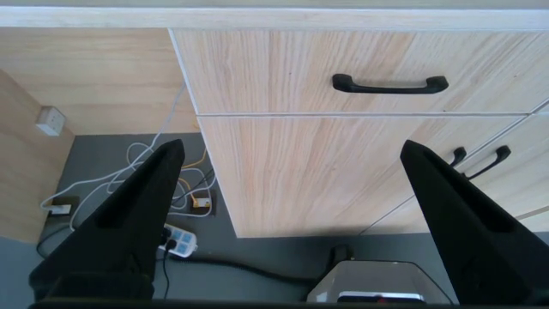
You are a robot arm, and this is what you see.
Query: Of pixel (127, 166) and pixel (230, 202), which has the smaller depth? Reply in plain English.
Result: Pixel (230, 202) is closer.
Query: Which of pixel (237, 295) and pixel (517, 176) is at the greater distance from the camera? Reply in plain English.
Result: Pixel (237, 295), I'd say.
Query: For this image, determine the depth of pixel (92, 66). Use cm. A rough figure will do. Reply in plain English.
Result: Close to 83 cm.
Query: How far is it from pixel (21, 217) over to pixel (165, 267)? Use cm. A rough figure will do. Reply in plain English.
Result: approx 46 cm
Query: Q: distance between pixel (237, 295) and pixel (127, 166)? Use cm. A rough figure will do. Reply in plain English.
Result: It comes to 61 cm.
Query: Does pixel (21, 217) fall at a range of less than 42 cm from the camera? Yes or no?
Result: no
